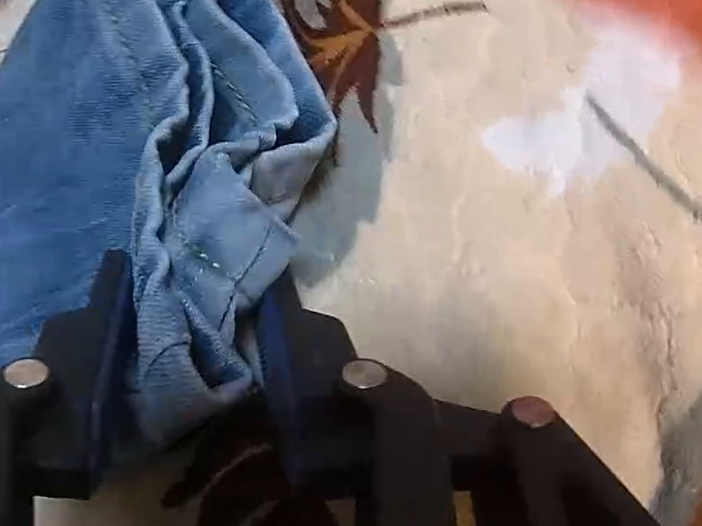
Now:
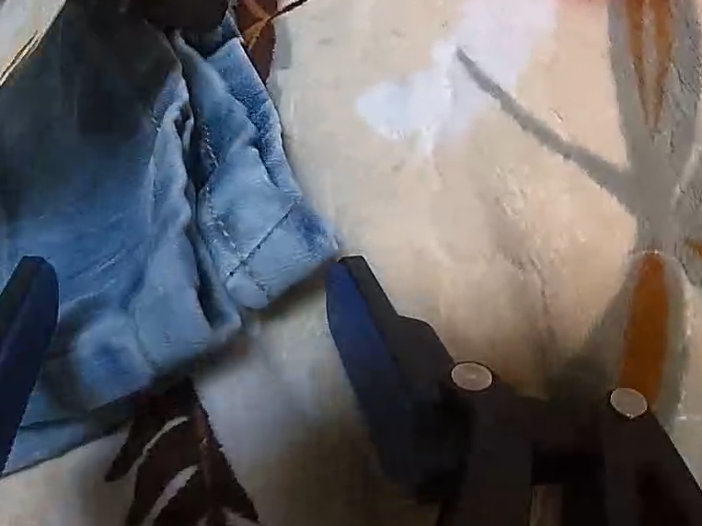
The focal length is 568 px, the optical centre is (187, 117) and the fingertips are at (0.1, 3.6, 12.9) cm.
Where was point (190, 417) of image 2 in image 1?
[274, 446]
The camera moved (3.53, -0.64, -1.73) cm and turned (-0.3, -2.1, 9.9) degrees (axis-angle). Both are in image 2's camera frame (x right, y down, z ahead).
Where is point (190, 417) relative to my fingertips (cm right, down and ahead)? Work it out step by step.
In image 1: (274, 446)
Lens distortion: too large to triangulate
Depth by eye ≈ 12.7 cm
Right of the camera ≈ 0.1 cm
Down from the camera ≈ 7.5 cm
From the fingertips = (right, down, depth) − fingertips = (0.1, 7.5, 12.7) − (0.1, 3.6, 12.9) = (0.0, 3.9, -0.2) cm
Between the fingers? no
